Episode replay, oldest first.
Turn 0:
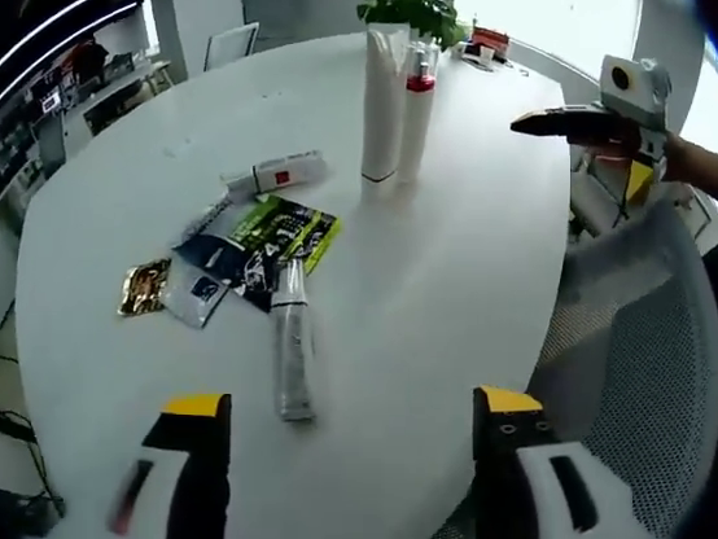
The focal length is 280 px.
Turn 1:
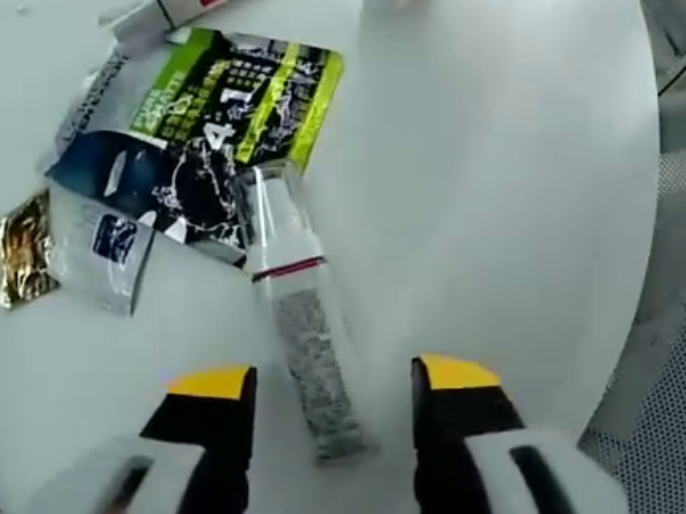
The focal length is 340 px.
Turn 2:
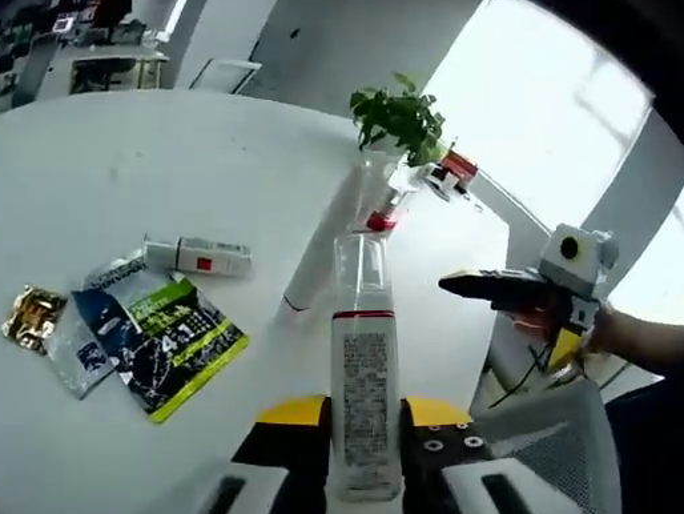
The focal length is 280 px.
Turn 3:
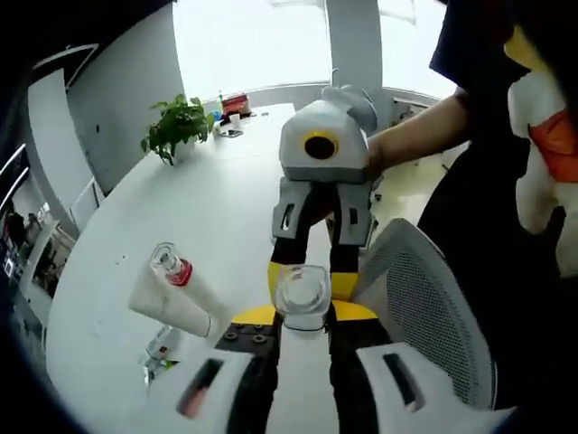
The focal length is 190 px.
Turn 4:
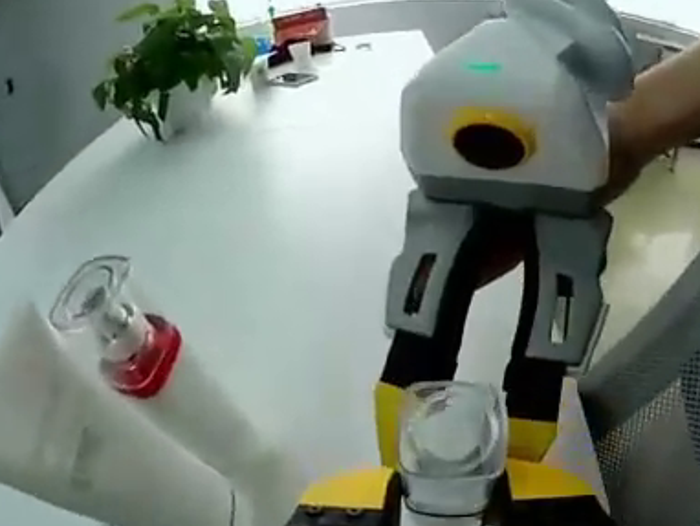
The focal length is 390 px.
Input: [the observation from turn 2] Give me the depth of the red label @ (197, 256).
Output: ~260 mm
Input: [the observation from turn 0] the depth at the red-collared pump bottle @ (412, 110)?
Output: ~237 mm
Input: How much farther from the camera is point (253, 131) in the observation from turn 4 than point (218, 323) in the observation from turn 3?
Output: 429 mm
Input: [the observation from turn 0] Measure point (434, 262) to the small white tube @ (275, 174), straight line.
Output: ~198 mm
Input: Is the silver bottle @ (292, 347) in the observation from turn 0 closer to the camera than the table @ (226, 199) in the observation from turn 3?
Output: Yes
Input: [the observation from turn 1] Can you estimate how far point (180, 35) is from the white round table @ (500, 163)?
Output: ~197 mm
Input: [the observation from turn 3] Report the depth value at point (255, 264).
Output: ~373 mm
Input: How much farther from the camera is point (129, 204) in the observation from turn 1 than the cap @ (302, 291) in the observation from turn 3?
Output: 51 mm
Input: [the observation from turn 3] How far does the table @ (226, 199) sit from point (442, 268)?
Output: ~544 mm
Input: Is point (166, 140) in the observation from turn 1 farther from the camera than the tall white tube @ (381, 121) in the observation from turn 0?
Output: No
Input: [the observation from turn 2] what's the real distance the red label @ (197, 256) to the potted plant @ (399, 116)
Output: ~841 mm
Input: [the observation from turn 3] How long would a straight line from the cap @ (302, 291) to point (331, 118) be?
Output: ~115 mm
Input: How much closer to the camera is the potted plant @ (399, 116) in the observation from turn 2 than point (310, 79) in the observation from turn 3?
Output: 999 mm
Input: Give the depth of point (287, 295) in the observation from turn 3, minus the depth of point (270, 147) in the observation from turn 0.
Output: -271 mm
